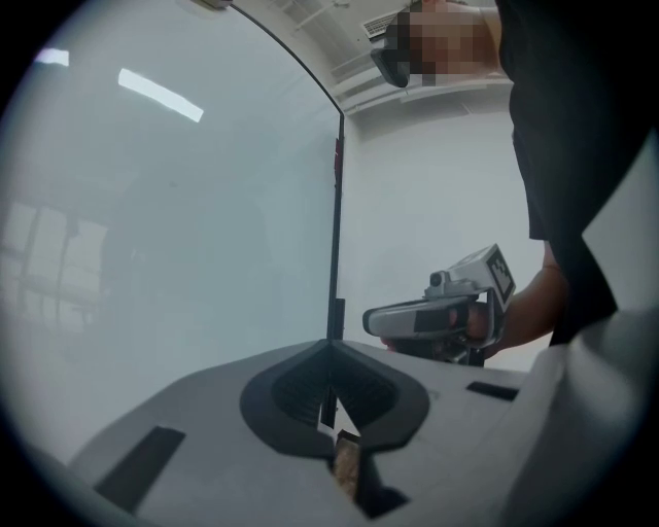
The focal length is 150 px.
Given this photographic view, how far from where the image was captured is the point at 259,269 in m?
0.17

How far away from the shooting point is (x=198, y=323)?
0.367 ft

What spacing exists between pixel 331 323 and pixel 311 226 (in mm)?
183

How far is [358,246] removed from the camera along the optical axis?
1085mm

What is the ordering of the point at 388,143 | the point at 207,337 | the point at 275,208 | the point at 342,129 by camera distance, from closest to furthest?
the point at 207,337 → the point at 275,208 → the point at 342,129 → the point at 388,143

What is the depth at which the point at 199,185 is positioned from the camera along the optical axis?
11.6 cm

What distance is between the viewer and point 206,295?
122mm

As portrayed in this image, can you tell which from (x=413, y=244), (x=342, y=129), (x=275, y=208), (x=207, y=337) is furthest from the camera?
(x=413, y=244)

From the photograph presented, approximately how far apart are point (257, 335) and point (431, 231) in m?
1.03

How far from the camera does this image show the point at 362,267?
1.05 metres

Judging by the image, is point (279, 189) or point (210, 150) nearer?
point (210, 150)

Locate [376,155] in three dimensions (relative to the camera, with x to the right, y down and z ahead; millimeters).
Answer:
(427, -983, 1224)

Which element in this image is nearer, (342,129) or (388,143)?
(342,129)

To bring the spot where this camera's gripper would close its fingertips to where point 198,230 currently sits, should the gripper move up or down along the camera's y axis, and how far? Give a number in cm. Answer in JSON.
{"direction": "up", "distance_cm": 8.4}

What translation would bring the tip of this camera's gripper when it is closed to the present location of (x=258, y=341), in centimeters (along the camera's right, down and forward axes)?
(-9.1, 3.9, 5.3)

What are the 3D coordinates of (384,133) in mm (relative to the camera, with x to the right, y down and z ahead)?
(547, -1298, 1233)

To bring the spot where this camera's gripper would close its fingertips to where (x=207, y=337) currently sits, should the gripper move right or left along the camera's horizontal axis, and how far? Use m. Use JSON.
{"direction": "left", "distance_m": 0.124}

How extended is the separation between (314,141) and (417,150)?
123.8 cm

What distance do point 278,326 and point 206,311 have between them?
0.303ft

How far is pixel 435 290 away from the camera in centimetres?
18.0

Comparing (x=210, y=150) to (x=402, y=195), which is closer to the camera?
(x=210, y=150)

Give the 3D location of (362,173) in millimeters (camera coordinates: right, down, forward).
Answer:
(297, -802, 1256)

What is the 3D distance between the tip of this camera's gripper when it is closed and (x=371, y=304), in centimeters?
90.4

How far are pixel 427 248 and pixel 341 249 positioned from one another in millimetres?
524

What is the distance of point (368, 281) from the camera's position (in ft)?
3.30

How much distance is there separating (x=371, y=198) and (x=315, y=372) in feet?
4.14

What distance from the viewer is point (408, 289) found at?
85.1 centimetres
